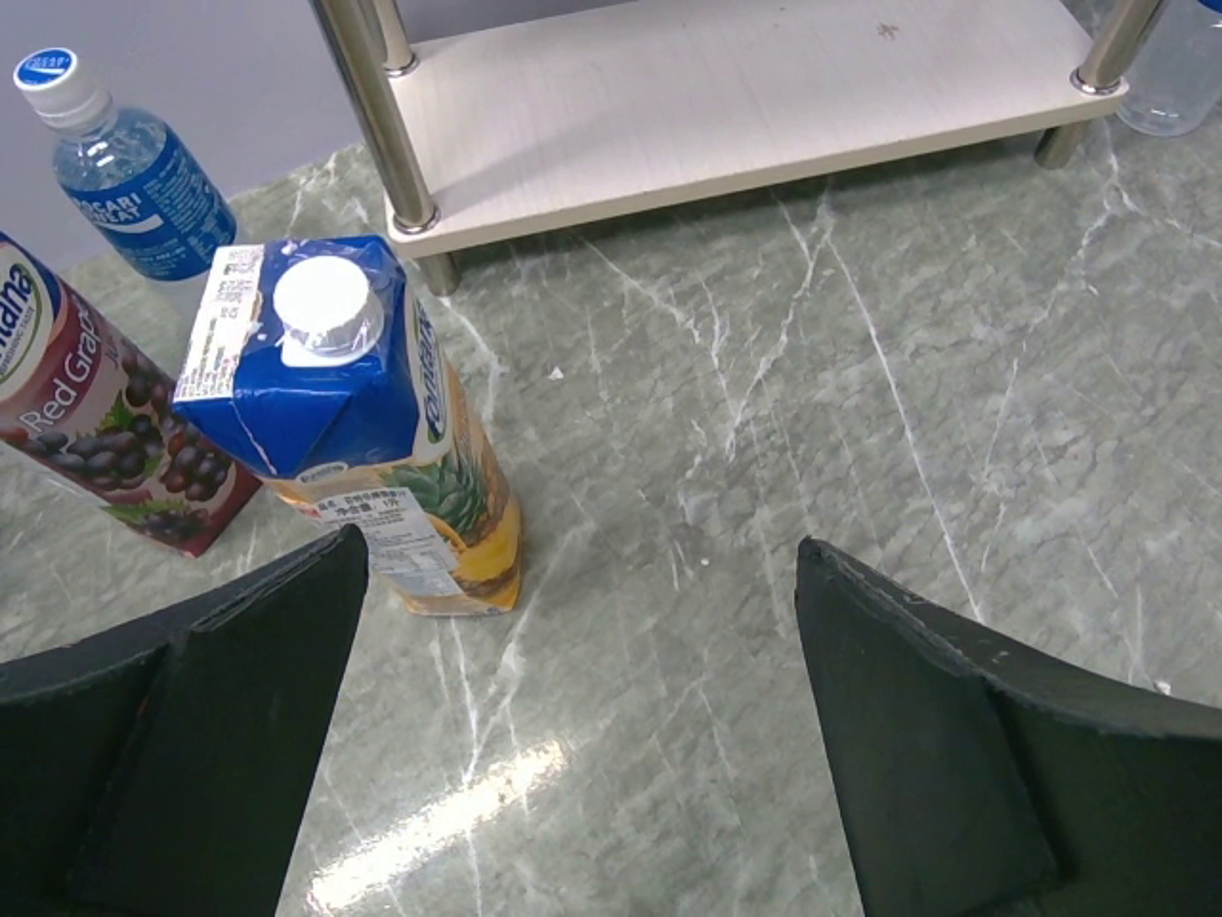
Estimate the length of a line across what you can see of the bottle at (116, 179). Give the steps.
Physical size ≈ 6.1 cm
Endpoints: (81, 212), (170, 131)
Size in the image = √((170 − 81)² + (212 − 131)²) = 120 px
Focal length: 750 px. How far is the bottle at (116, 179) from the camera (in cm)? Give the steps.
Depth = focal length × physical size / size in the image = 750 × 6.1 / 120 = 38.1 cm
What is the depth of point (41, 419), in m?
0.322
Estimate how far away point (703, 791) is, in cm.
37.6
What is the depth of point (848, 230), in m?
0.535
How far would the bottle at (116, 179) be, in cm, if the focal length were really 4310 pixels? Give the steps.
Depth = focal length × physical size / size in the image = 4310 × 6.1 / 120 = 219.1 cm
